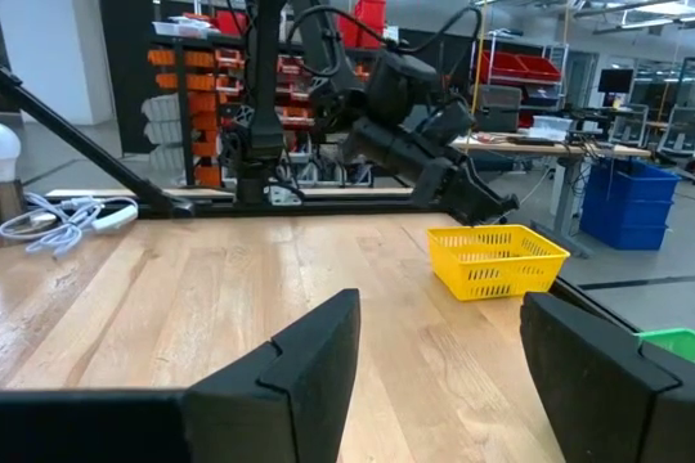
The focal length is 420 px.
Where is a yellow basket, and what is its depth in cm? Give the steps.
Position in the image: (494, 261)
Edge pixels: (433, 265), (567, 257)
Span in the image = sqrt((567 - 433)^2 + (265 - 257)^2) = 134 px
Actual span: about 16.0 cm
Distance from the camera = focal length * actual span / span in the image = 420 * 16.0 / 134 = 50.1 cm
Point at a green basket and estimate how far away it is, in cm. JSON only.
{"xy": [681, 341], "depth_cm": 34.4}
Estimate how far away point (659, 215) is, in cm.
308.0
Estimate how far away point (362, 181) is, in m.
2.436
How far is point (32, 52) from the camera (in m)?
3.914
